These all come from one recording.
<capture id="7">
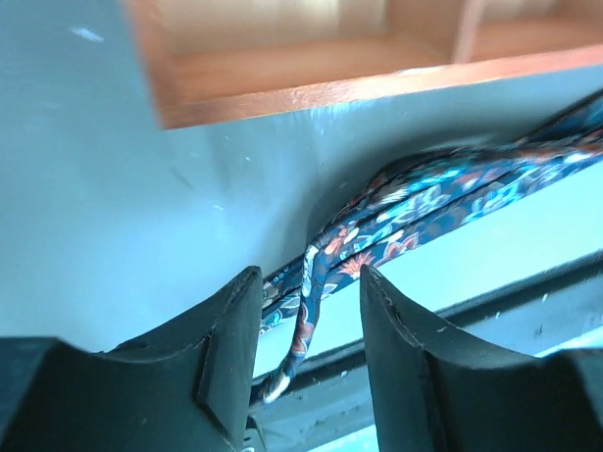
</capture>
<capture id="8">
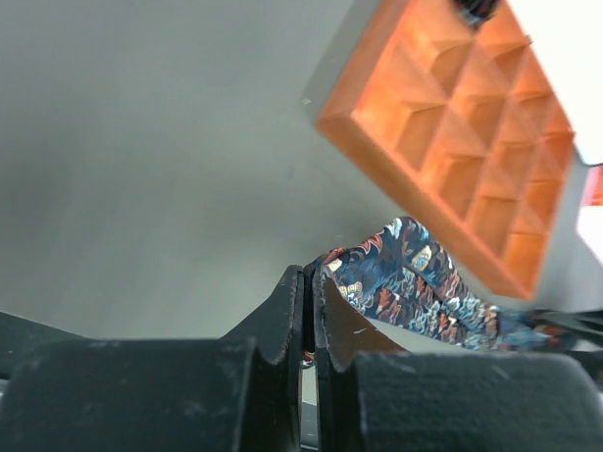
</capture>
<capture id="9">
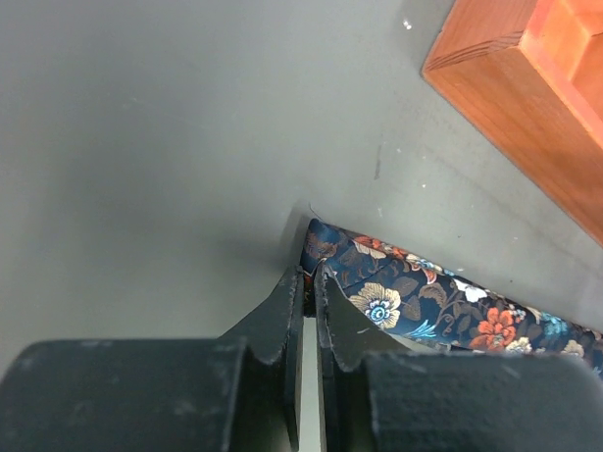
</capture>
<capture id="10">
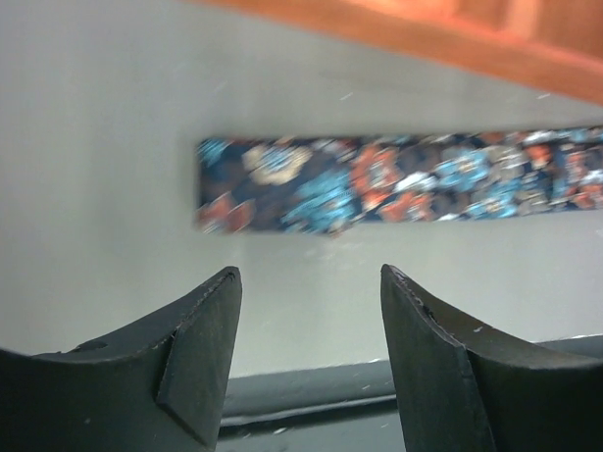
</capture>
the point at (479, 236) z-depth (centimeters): 27.7
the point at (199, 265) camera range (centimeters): 21.9
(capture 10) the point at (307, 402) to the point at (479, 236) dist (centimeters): 17.0
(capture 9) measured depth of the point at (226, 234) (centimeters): 14.2
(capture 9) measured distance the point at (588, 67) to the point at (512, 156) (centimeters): 6.8
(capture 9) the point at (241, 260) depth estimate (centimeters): 14.6
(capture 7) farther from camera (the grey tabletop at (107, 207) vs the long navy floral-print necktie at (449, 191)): long navy floral-print necktie
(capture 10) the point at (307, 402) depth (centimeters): 25.7
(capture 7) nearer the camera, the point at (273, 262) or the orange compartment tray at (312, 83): orange compartment tray at (312, 83)
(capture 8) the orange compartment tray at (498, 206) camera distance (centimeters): 45.2
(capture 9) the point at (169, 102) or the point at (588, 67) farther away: point at (588, 67)
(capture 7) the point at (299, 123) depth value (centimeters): 16.5
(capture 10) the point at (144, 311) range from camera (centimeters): 21.3
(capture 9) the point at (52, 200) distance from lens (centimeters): 11.8
